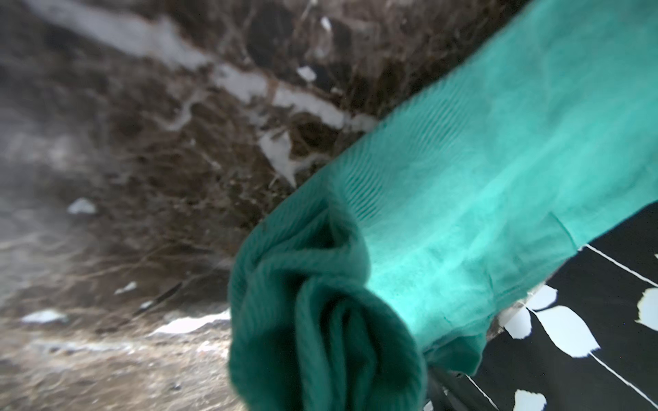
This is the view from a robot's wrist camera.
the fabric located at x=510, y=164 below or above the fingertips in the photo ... above
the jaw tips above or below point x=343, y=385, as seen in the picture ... above
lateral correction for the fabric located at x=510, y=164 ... right
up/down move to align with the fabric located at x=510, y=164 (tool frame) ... 5.5 centimeters up
